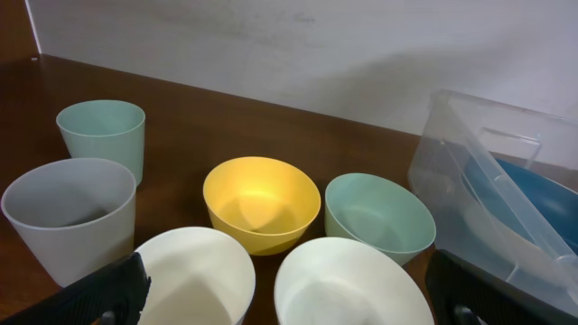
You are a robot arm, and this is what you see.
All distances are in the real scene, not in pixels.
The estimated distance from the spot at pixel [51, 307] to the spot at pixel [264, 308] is 21 cm.
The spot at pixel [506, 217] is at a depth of 22 cm.
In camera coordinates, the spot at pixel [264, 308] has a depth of 25 cm.
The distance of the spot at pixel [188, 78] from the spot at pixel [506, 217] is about 57 cm.
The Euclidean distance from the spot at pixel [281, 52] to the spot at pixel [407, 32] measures 23 cm.
